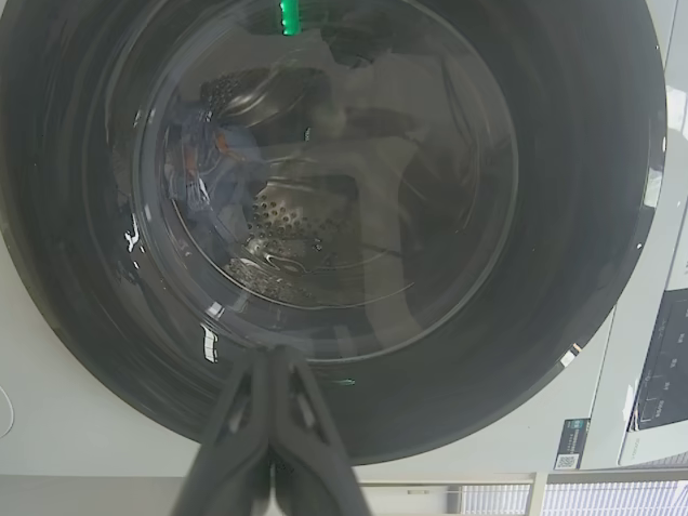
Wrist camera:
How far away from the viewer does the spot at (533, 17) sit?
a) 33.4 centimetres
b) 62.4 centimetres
a
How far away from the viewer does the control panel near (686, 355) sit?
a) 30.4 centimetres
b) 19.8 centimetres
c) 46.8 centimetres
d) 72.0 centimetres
c
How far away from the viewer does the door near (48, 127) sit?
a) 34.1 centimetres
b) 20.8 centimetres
a
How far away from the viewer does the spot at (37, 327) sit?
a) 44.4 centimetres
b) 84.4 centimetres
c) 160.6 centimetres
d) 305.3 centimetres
a
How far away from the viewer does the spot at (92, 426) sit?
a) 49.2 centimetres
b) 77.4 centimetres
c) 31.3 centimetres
a
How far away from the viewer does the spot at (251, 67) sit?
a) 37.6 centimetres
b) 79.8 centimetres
a
